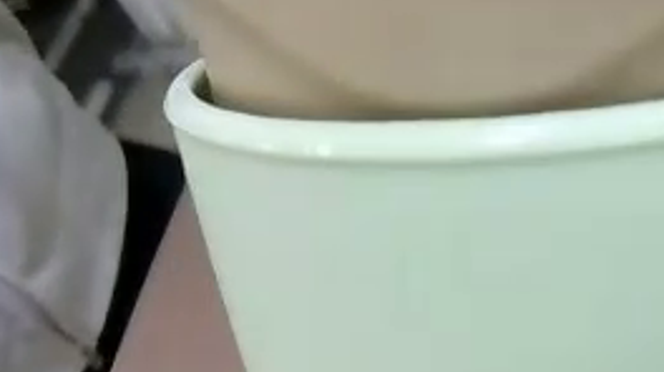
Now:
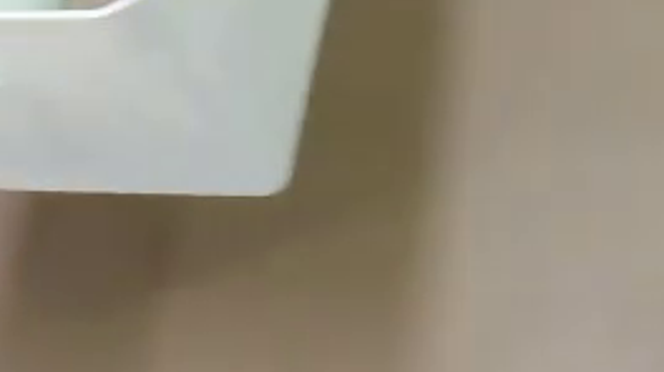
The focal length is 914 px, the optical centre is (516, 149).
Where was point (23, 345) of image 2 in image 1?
out of view
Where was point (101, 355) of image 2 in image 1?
out of view
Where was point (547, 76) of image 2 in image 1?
out of view
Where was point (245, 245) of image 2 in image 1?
out of view
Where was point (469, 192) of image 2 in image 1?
out of view
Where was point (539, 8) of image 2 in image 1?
out of view
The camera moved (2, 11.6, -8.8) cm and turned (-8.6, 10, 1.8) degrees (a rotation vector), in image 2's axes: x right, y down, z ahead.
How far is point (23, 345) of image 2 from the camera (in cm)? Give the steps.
Same point in image 1: out of view, so can't triangulate
Depth ≈ 54.4 cm
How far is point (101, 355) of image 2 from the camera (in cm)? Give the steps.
Same point in image 1: out of view, so can't triangulate
Depth ≈ 53.4 cm
